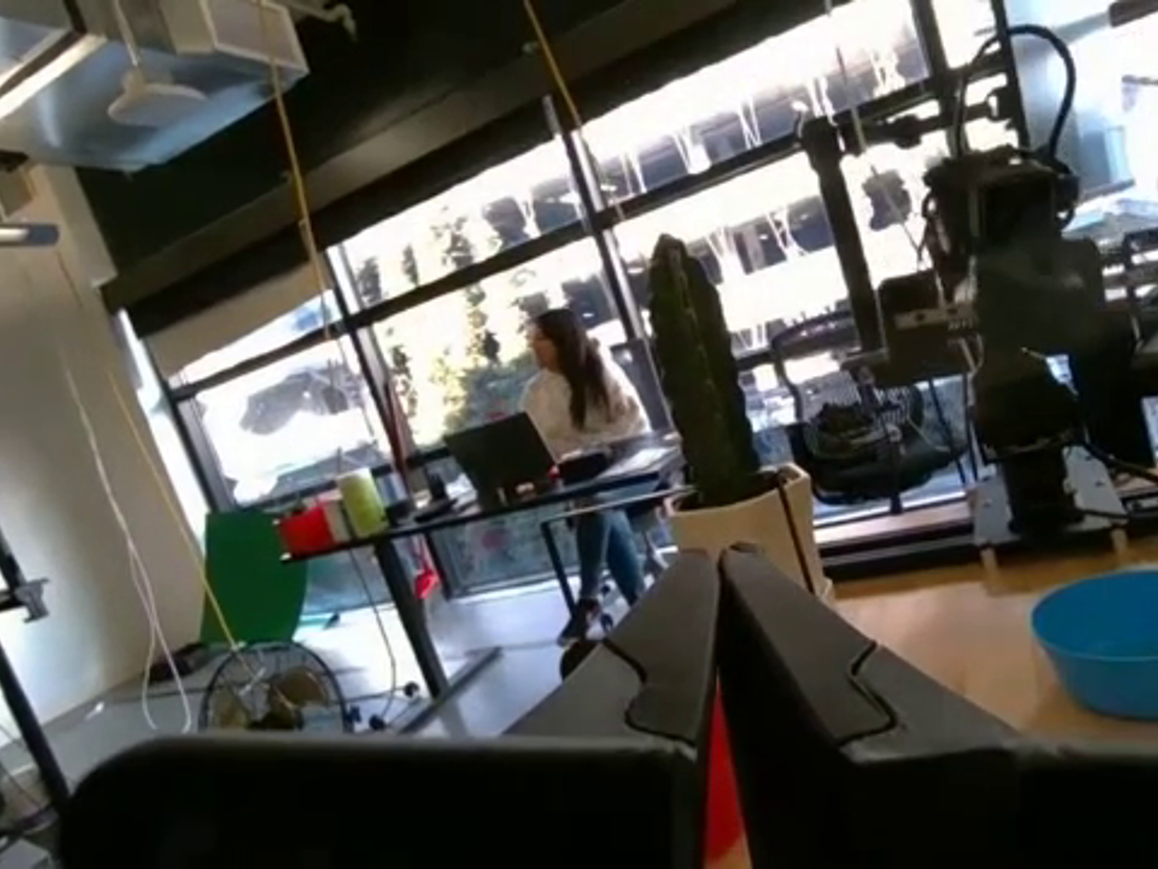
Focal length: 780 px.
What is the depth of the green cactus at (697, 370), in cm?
68.6
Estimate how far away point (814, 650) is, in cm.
7.1
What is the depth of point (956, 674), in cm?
56.3
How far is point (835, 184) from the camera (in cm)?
136.1
